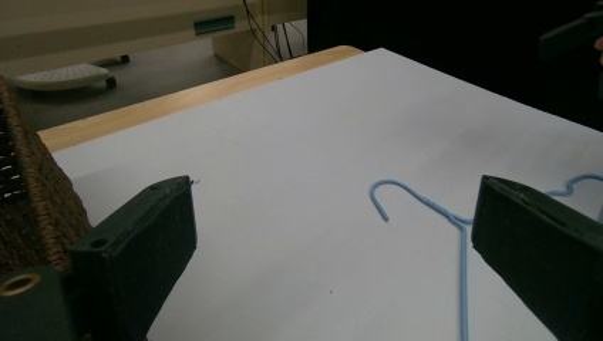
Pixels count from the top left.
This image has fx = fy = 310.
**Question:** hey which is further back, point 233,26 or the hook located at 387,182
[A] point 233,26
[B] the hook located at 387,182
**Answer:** [A] point 233,26

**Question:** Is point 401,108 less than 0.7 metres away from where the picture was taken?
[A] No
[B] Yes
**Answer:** [B] Yes

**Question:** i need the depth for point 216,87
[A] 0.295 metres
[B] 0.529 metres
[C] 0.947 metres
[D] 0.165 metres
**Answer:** [B] 0.529 metres

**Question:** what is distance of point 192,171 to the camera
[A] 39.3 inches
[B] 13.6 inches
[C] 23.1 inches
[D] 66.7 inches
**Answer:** [B] 13.6 inches

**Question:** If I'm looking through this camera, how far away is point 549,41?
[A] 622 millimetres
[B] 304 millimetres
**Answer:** [B] 304 millimetres

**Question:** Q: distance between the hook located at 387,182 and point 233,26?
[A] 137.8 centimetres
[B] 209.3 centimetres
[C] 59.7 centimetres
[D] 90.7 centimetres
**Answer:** [A] 137.8 centimetres

